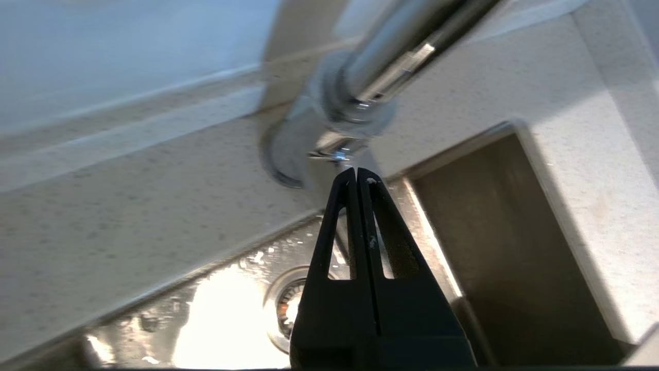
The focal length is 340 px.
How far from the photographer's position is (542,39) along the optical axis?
415mm

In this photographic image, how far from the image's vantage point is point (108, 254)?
0.23 m

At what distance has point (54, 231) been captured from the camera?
226mm

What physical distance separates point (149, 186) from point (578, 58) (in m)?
0.49

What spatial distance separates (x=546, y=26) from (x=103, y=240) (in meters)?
0.52

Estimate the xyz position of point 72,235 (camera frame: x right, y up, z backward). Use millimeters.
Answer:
(-179, -31, -229)

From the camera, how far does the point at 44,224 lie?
225 mm

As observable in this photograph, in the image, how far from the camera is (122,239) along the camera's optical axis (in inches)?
9.26

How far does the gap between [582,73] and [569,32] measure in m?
0.05

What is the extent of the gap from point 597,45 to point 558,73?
0.148ft

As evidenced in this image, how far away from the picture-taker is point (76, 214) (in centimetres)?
23.2

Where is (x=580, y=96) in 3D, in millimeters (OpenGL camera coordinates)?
(309, 116, -410)

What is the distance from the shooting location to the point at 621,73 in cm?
37.5

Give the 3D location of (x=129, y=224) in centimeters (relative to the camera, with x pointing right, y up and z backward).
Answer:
(-14.5, -2.5, -23.9)

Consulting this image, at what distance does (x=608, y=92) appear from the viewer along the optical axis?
0.39 m

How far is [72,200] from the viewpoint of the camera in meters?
0.23
